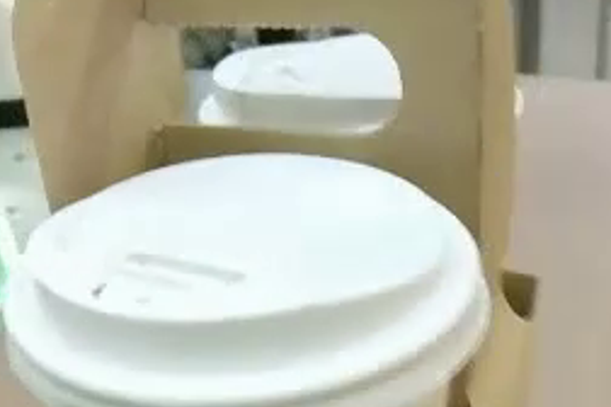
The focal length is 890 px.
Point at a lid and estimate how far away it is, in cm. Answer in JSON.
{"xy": [238, 299], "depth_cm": 13.6}
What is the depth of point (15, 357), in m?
0.149
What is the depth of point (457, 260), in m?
0.152
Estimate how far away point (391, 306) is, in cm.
13.8
